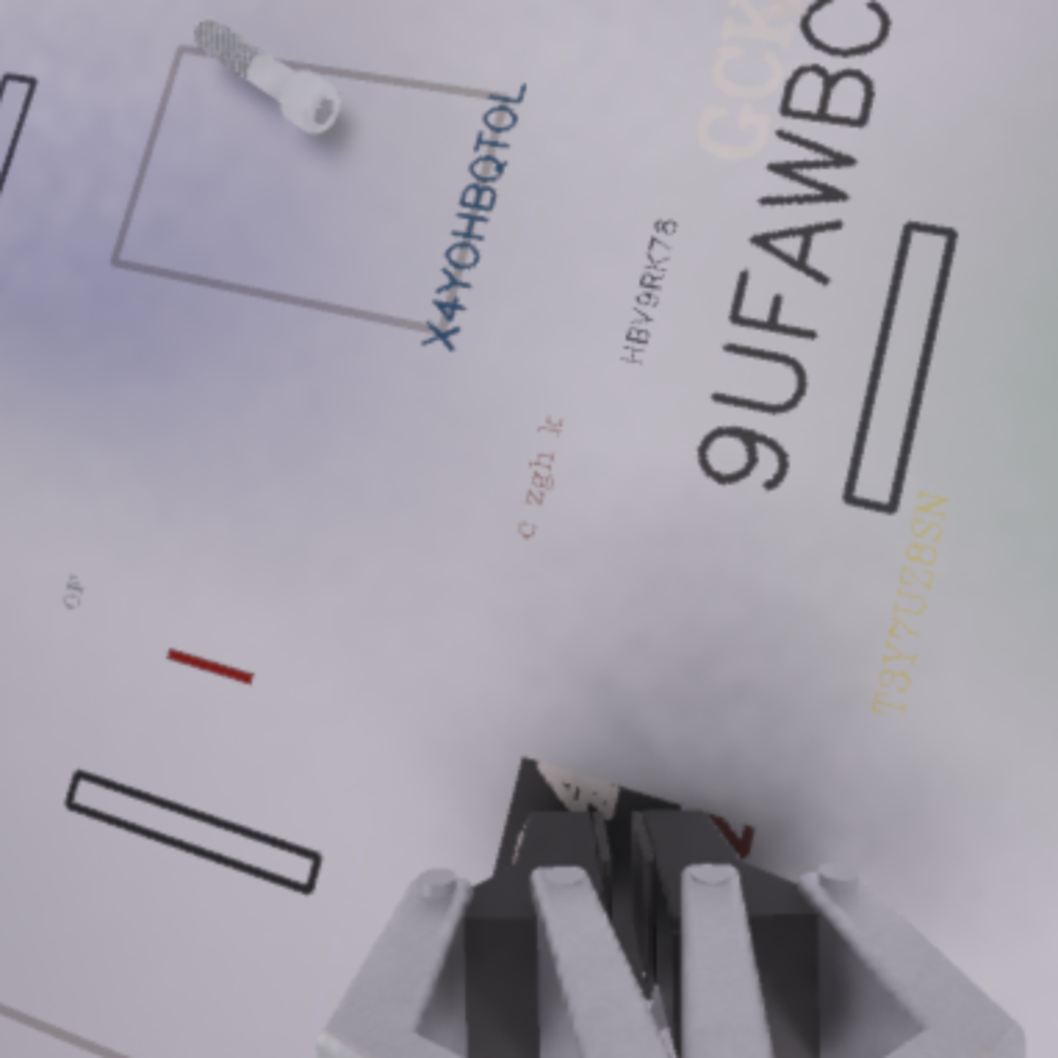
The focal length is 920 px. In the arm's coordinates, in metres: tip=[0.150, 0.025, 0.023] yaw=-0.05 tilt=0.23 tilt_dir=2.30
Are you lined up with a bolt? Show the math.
Bolt: pixel (275, 81)
Going straight down, the gripper lands at: (620, 857)
Gap right in the picture ~ -0.058 m
Gap up in the picture ~ 0.131 m
Picture right, in the arm's axes = (cos(yaw), sin(yaw)) = (cos(-0.05), sin(-0.05)) = (0.999, -0.050)
Picture up, in the arm's axes = (-sin(yaw), cos(yaw)) = (0.050, 0.999)
Move = gap right * picture right + gap up * picture up = -0.058 * (0.999, -0.050) + 0.131 * (0.050, 0.999) = (-0.051, 0.134) m
Target = tip + move = (0.150, 0.025) + (-0.051, 0.134) = (0.099, 0.159) m
Distance to move = sqrt((-0.051)**2 + 0.134**2) = 0.143 m
Lined up (within 0.02 m)? 0.143 >= 0.02, so no
